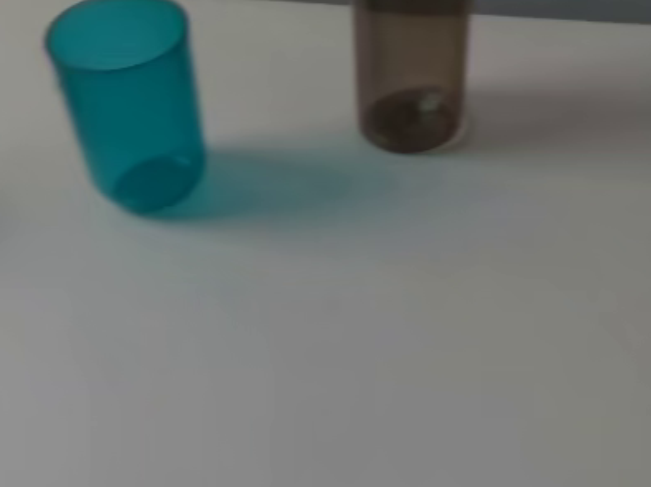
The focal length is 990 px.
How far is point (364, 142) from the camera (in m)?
0.582
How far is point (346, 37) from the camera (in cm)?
65.6
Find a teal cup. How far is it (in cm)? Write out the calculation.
Location: (131, 98)
Edge pixels: (73, 123), (193, 81)
Apparent size = √((193 − 73)² + (123 − 81)²) = 127 px
Real size ≈ 6.4 cm
Distance = focal length × real size / apparent size = 990 × 6.4 / 127 = 49.9 cm
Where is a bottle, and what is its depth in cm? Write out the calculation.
Location: (412, 23)
Edge pixels: (354, 21), (468, 21)
Apparent size = 468 − 354 = 114 px
Real size ≈ 6.0 cm
Distance = focal length × real size / apparent size = 990 × 6.0 / 114 = 52.1 cm
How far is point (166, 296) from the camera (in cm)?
50.6
